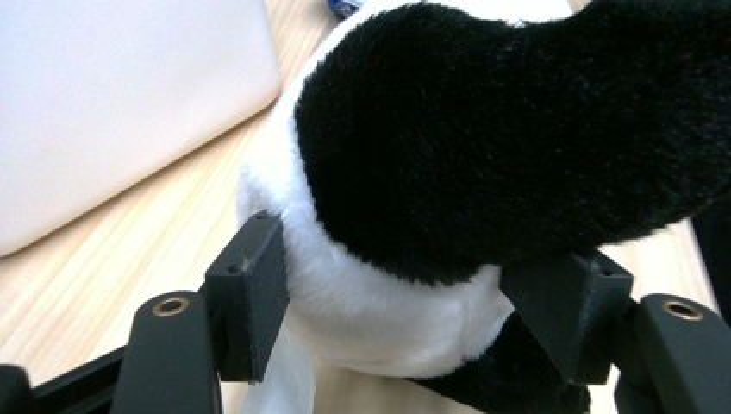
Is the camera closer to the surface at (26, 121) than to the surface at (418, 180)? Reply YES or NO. NO
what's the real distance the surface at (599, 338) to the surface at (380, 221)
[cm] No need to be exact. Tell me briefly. I get 5 cm.
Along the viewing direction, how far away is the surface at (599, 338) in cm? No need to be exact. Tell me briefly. Looks like 7 cm.
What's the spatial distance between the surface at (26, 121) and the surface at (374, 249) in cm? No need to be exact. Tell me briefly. That's roughly 21 cm.
